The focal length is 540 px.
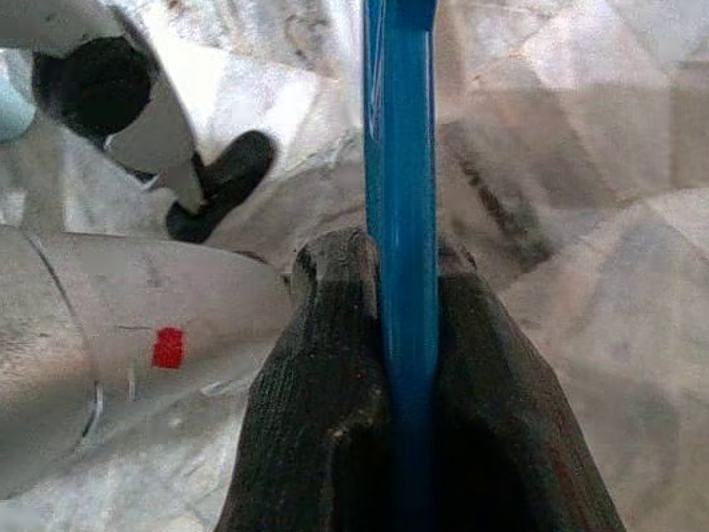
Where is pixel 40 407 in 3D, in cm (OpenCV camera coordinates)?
(-10.2, 4.6, 18.2)

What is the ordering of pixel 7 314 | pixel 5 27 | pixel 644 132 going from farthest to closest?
pixel 644 132, pixel 5 27, pixel 7 314

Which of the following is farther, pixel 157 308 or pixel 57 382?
pixel 157 308

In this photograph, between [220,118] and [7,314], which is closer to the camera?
[7,314]

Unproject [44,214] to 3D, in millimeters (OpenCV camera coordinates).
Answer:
(-446, -75, 797)

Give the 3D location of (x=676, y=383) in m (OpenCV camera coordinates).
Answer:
(0.397, 0.145, 0.645)

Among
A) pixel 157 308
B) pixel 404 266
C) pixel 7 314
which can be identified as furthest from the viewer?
pixel 157 308

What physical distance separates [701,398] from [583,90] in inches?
16.59

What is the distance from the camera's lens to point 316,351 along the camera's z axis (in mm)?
64

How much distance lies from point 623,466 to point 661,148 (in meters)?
0.407

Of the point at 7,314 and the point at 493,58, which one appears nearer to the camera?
the point at 7,314

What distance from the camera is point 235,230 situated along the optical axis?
0.746 m

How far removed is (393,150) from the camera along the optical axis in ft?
0.210

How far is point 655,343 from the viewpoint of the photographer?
0.654 metres

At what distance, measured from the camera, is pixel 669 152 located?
68.1 centimetres

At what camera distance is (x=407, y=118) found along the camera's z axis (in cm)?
6.5

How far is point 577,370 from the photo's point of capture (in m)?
0.663

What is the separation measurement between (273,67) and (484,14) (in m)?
0.308

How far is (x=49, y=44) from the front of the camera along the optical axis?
35.8 cm

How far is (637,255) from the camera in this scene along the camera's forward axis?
0.670 m

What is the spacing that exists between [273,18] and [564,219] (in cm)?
50.1

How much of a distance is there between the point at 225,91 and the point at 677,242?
25.35 inches

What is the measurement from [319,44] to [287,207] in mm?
241
